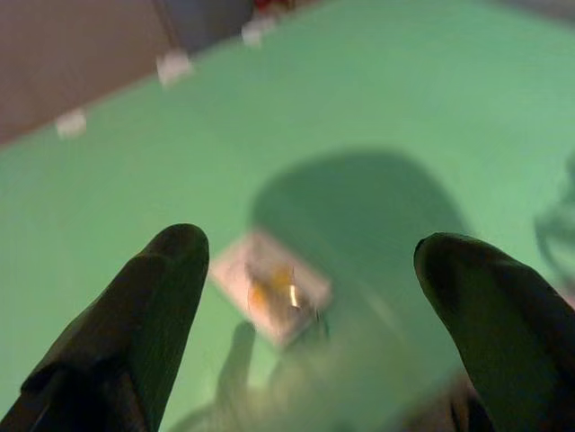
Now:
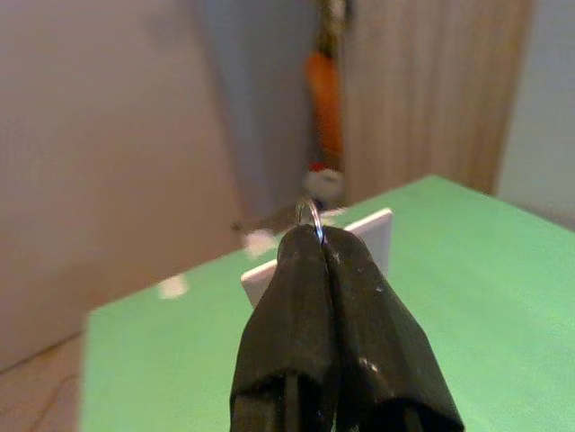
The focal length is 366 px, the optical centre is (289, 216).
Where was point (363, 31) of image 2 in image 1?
out of view
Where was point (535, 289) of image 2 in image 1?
[477, 68]
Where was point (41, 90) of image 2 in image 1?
out of view
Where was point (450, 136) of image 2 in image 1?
out of view
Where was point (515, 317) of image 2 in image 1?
[450, 97]
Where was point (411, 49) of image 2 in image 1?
out of view
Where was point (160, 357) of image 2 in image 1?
[44, 179]
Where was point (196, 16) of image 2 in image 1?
out of view
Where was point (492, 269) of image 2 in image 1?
[433, 54]
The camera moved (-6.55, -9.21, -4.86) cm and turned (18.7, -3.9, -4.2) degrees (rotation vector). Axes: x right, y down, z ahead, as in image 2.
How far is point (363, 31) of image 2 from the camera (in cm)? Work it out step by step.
Same point in image 1: out of view, so can't triangulate
Estimated depth ~ 81.0 cm
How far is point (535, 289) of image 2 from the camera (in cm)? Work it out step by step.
Same point in image 1: (477, 68)
Lens distortion: small
Without the rotation = (477, 68) rotated by (-18.7, 3.9, 4.2) degrees = (501, 206)
Shift in y = 206 - 289 = -83 px
Pixels from centre = 206 - 216 = -10 px
Depth = (focal length * move down - pixels from centre * move ahead) / shift = (366 * (-9.21) - (-10) * (-4.86)) / (-83) = (-3370.86 - 48.6) / (-83) = -3419.46 / (-83) = 41.2 cm
